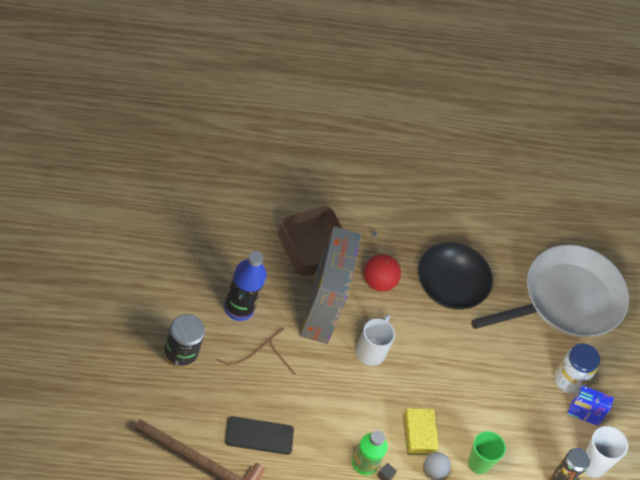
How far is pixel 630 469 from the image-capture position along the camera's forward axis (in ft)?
14.30

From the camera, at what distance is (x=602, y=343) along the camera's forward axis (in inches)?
177.88

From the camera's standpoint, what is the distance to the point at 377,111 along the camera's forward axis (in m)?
4.74

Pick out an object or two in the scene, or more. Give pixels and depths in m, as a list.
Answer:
- bowl (455, 276): 4.528 m
- box (590, 405): 4.344 m

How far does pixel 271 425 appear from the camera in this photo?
4.23 m

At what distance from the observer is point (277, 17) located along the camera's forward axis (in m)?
4.82

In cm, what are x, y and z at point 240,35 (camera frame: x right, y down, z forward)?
(-18.9, -48.7, 477.2)

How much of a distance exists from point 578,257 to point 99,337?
3.699 feet

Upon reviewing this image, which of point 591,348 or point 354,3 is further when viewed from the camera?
point 354,3

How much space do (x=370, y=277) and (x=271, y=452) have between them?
18.65 inches

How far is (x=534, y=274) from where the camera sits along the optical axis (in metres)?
4.55

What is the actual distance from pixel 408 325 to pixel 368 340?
171mm

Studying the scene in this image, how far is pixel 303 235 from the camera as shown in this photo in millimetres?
4505

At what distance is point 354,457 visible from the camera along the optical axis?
420.7 cm

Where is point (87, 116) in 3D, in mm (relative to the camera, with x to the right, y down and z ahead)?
(-529, -281, 4561)

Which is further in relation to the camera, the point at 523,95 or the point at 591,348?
the point at 523,95

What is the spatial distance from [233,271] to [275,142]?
0.37 meters
